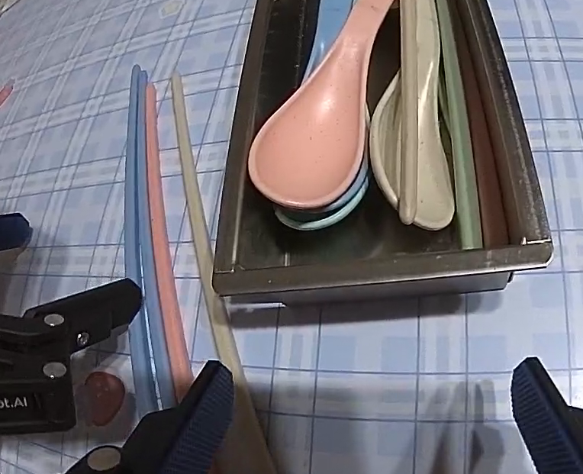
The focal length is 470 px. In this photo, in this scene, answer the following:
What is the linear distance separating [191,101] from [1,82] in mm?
248

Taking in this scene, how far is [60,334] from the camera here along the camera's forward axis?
13.6 centimetres

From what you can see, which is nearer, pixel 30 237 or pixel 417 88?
pixel 417 88

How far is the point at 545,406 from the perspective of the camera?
8.0 centimetres

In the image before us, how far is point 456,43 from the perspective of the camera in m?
0.175

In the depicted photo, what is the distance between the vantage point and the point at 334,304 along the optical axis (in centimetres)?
16.7

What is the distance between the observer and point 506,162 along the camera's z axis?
0.128 meters

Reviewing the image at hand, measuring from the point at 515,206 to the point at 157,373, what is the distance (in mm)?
144

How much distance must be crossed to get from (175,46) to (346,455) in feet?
0.794

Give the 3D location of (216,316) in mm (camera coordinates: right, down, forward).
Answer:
(-29, 30, 177)

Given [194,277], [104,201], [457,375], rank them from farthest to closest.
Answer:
[104,201]
[194,277]
[457,375]

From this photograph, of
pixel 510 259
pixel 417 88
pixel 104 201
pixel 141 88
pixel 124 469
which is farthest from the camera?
pixel 141 88

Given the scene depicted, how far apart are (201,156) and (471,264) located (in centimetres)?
14.4

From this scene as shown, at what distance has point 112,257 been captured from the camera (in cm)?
21.2

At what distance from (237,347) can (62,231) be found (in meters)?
0.128

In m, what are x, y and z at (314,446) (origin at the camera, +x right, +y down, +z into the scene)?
(0.006, 0.071, 0.148)

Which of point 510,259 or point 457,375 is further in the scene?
point 457,375

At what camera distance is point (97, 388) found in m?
0.187

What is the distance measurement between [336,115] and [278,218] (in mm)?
43

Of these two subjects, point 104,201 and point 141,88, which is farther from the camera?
point 141,88

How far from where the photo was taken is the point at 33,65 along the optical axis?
33.3 centimetres

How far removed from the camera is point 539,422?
0.081 metres

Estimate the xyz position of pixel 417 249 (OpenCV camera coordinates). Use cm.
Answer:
(4.5, 0.5, 16.3)
